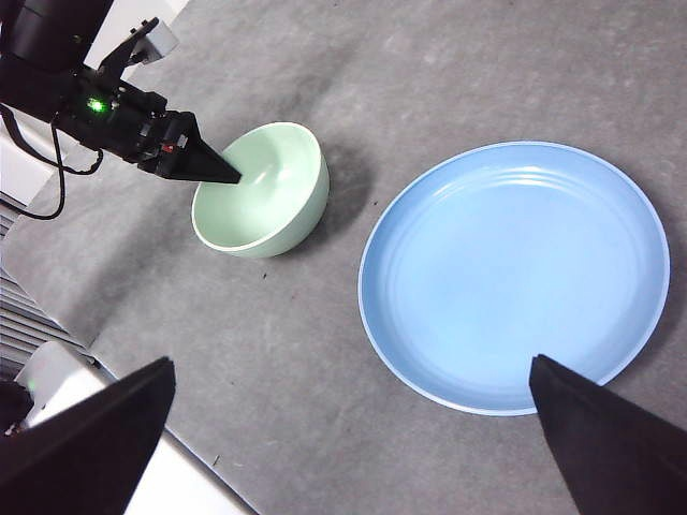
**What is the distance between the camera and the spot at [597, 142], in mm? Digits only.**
358

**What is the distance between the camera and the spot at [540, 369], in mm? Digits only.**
117

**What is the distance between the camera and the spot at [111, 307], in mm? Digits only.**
513

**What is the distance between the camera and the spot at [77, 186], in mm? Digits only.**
662

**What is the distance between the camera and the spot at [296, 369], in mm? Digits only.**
380

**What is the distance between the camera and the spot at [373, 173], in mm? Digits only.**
439

